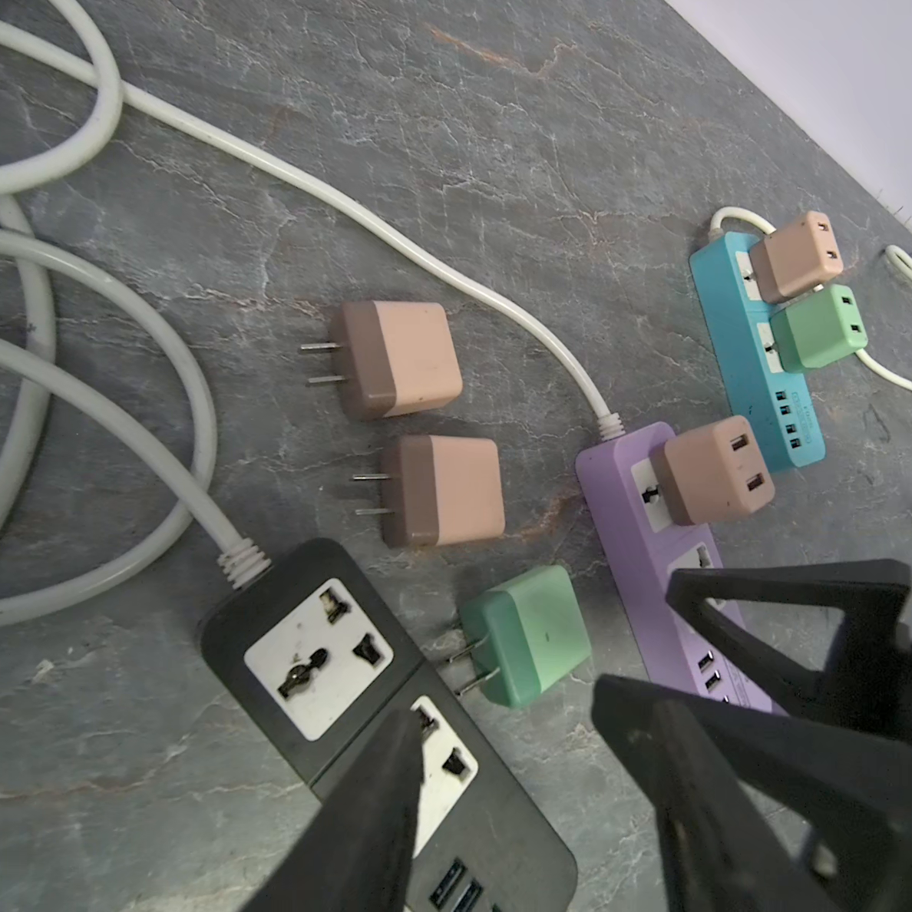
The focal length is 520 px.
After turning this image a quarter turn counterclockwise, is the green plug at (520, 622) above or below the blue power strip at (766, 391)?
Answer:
Below.
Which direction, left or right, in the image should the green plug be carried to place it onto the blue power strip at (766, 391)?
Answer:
Right.
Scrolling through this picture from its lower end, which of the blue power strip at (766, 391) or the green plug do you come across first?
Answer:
The green plug.
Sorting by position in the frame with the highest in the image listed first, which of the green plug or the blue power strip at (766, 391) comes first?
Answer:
The blue power strip.
